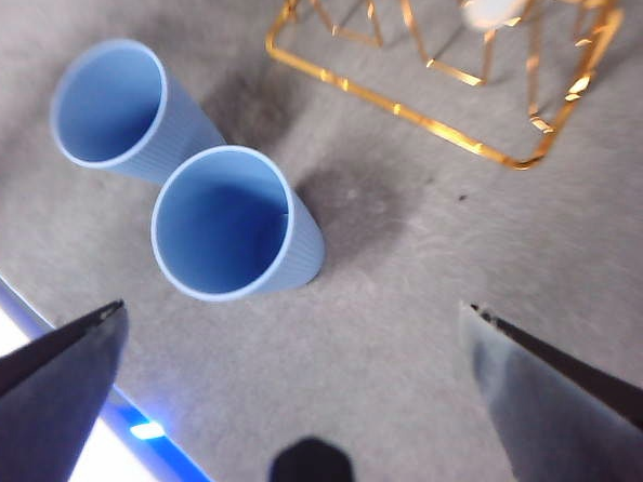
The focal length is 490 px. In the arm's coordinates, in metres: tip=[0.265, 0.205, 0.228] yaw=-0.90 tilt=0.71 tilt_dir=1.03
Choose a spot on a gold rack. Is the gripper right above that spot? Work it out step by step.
Gold rack: pixel (593, 39)
Spot straight below the gripper: (397, 356)
Offset right in the picture ≈ 0.124 m
Offset up in the picture ≈ 0.172 m
Picture right, in the arm's axes = (cos(yaw), sin(yaw)) = (cos(-0.90), sin(-0.90)) = (0.622, -0.783)
Picture up, in the arm's axes = (-sin(yaw), cos(yaw)) = (0.783, 0.622)
Move = offset right × picture right + offset up × picture up = 0.124 × (0.622, -0.783) + 0.172 × (0.783, 0.622) = (0.212, 0.010) m
Target = tip + move = (0.265, 0.205) + (0.212, 0.010) = (0.477, 0.215) m
Length of the move = √(0.212² + 0.010²) = 0.212 m
Lined up (within 0.02 m)? 0.212 ≥ 0.02, so no
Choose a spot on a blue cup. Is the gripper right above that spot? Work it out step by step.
Blue cup: pixel (125, 117)
Spot straight below the gripper: (397, 356)
Offset right in the picture ≈ -0.182 m
Offset up in the picture ≈ 0.166 m
Picture right, in the arm's axes = (cos(yaw), sin(yaw)) = (cos(-0.90), sin(-0.90)) = (0.622, -0.783)
Picture up, in the arm's axes = (-sin(yaw), cos(yaw)) = (0.783, 0.622)
Move = offset right × picture right + offset up × picture up = -0.182 × (0.622, -0.783) + 0.166 × (0.783, 0.622) = (0.017, 0.246) m
Target = tip + move = (0.265, 0.205) + (0.017, 0.246) = (0.282, 0.451) m
Length of the move = √(0.017² + 0.246²) = 0.247 m
Lined up (within 0.02 m)? 0.247 ≥ 0.02, so no
